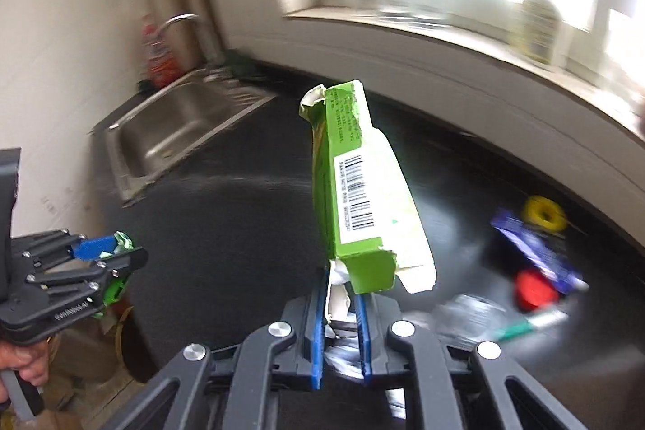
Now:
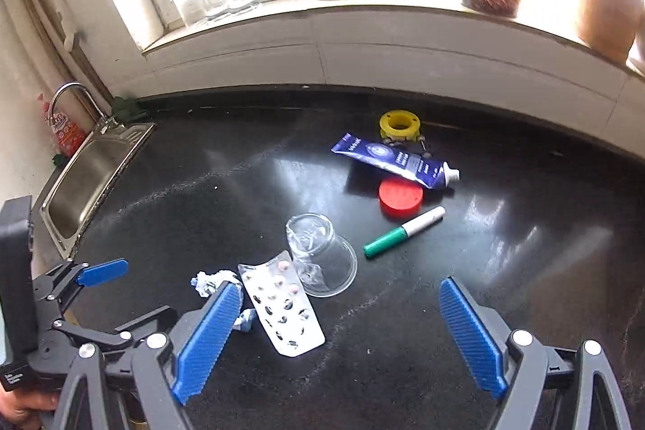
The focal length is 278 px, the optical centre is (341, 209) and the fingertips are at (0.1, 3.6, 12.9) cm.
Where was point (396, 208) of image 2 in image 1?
[529, 302]
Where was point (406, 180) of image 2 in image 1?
[543, 276]
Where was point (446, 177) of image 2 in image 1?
[577, 286]
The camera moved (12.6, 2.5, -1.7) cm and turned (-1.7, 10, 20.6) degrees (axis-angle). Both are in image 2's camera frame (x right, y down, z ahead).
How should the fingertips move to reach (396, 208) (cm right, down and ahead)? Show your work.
Same point in image 1: (529, 302)
Lens distortion: too large to triangulate
Estimated depth ≈ 29.6 cm
Right of the camera = (x - centre x) · depth / focal length = (396 - 341) · 29.6 / 278 = 5.9 cm
Down from the camera = (y - centre y) · depth / focal length = (208 - 209) · 29.6 / 278 = -0.1 cm
From the fingertips = (right, down, depth) - fingertips = (5.9, -0.1, 29.6) - (0.1, 3.6, 12.9) = (5.8, -3.7, 16.7) cm
Between the fingers? no
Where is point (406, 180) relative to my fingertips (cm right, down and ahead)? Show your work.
Same point in image 1: (543, 276)
Lens distortion: too large to triangulate
Estimated depth ≈ 31.3 cm
Right of the camera = (x - centre x) · depth / focal length = (406 - 341) · 31.3 / 278 = 7.3 cm
Down from the camera = (y - centre y) · depth / focal length = (180 - 209) · 31.3 / 278 = -3.3 cm
From the fingertips = (right, down, depth) - fingertips = (7.3, -3.3, 31.3) - (0.1, 3.6, 12.9) = (7.2, -6.9, 18.4) cm
Between the fingers? no
